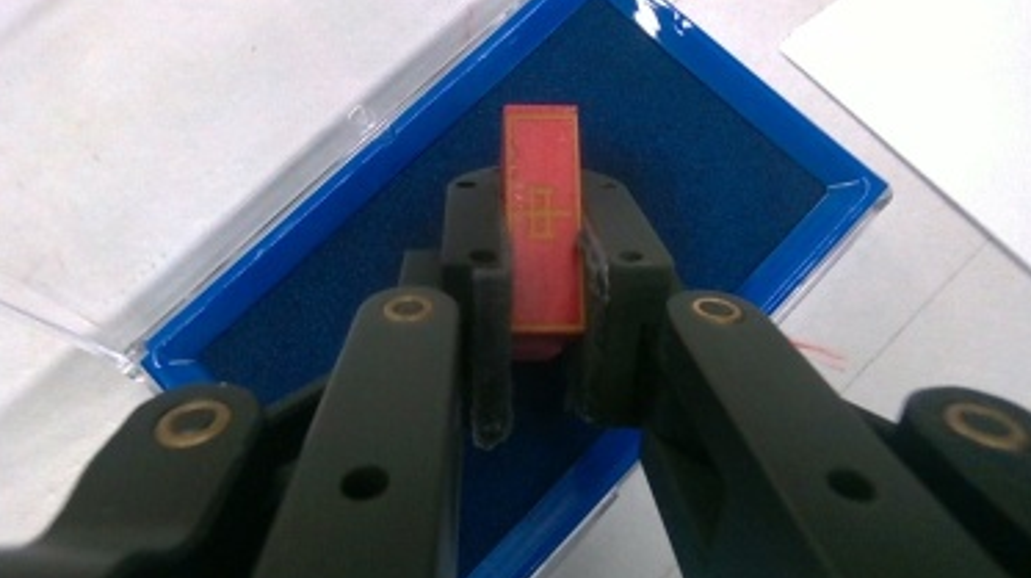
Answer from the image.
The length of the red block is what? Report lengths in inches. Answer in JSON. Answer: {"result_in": 1.5}
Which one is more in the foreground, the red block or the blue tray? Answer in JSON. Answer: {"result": "red block"}
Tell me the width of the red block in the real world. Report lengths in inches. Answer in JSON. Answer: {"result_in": 0.4}
